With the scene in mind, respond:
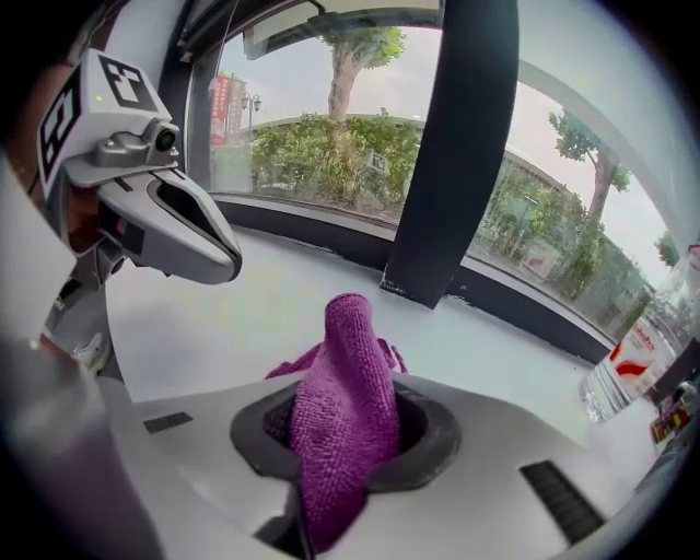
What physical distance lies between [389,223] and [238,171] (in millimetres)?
471

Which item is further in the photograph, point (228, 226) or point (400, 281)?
point (400, 281)

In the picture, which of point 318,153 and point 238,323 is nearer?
point 238,323

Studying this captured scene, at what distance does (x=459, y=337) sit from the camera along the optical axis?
0.163m

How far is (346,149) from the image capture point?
25.9 centimetres

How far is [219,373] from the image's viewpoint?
99mm

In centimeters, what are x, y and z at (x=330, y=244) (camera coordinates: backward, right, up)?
(-26.1, -3.0, 6.6)

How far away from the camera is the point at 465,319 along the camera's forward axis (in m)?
0.188

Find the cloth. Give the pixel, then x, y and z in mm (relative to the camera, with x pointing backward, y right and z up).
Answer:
(347, 400), at (-62, -1, -50)

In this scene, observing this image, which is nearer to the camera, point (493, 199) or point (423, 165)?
point (423, 165)

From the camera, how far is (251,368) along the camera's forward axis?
0.109 m

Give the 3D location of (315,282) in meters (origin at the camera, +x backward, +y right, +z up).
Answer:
(-0.204, -0.042, 0.003)

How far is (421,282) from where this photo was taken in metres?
0.182

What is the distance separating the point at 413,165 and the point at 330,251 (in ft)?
0.659

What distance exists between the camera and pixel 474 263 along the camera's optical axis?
0.647 ft

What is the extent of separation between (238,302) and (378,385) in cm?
16.4

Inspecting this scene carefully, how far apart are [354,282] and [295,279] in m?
0.076

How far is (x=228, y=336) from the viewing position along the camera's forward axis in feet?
0.412
